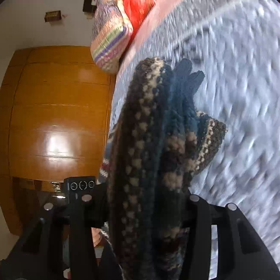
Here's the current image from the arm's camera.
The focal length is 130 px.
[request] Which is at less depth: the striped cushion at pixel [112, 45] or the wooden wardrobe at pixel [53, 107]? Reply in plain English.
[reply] Comparing how far the striped cushion at pixel [112, 45] and the wooden wardrobe at pixel [53, 107] are from the camera, the nearer is the striped cushion.
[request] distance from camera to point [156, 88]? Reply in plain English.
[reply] The depth of point [156, 88] is 0.07 m.
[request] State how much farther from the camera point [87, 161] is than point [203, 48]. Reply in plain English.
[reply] With point [203, 48] set to zero depth, point [87, 161] sits at 1.74 m.
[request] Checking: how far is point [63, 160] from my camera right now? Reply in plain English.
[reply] The camera's distance to point [63, 160] comes out to 1.75 m.
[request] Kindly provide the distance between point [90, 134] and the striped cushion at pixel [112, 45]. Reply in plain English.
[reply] In the real scene, point [90, 134] and the striped cushion at pixel [112, 45] are separated by 1.56 m, point to point.
